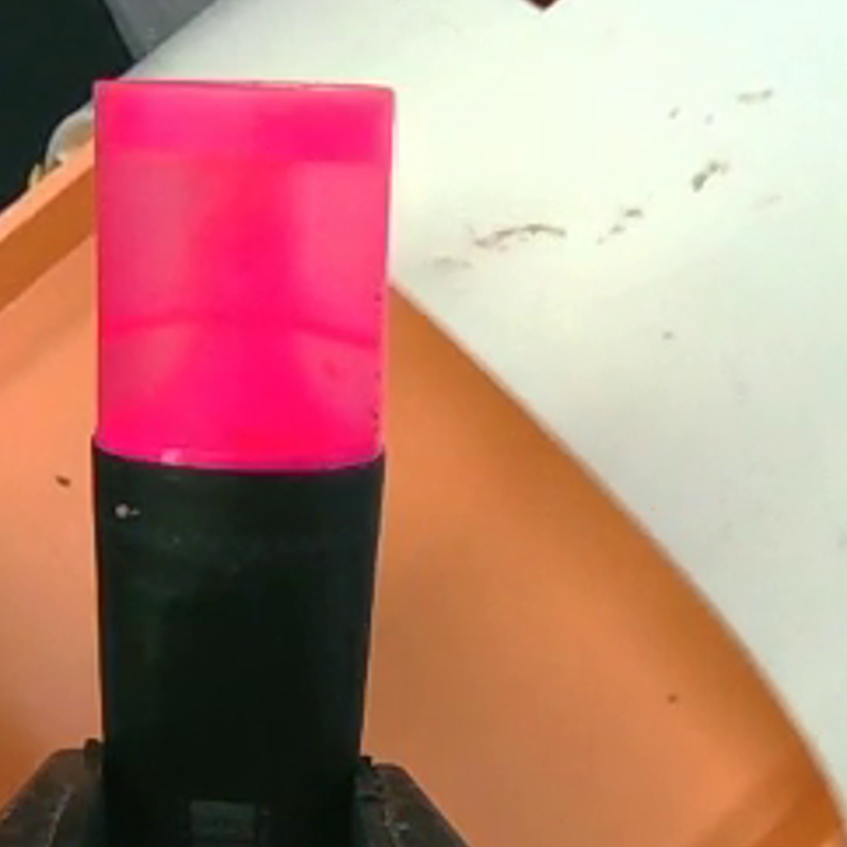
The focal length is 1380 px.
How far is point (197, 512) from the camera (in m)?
0.12
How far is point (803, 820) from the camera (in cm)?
25.6
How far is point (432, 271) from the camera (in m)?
0.20
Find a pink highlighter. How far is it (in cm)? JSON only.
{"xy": [239, 194], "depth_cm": 11.1}
